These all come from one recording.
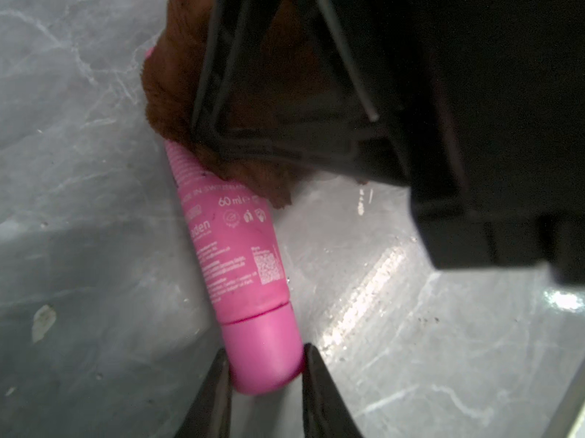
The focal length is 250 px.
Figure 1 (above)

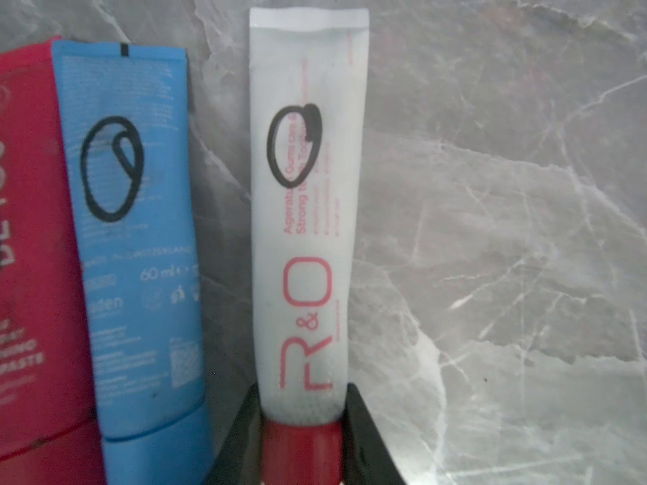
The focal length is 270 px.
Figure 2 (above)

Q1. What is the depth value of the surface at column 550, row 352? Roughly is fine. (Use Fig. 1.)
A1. 13 cm

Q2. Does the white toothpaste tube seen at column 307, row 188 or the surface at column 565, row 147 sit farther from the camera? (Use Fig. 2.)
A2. the surface at column 565, row 147

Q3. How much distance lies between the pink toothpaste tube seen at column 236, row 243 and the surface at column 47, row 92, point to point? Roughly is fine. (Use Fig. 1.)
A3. 12 cm

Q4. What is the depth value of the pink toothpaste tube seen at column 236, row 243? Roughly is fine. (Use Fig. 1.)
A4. 9 cm

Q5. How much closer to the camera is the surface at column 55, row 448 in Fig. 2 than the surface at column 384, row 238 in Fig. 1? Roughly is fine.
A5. 6 cm

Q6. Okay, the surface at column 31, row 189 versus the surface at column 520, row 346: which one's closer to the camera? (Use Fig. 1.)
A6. the surface at column 31, row 189

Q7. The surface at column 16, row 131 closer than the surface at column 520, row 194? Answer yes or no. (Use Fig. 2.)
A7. yes

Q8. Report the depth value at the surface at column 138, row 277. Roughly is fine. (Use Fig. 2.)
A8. 8 cm

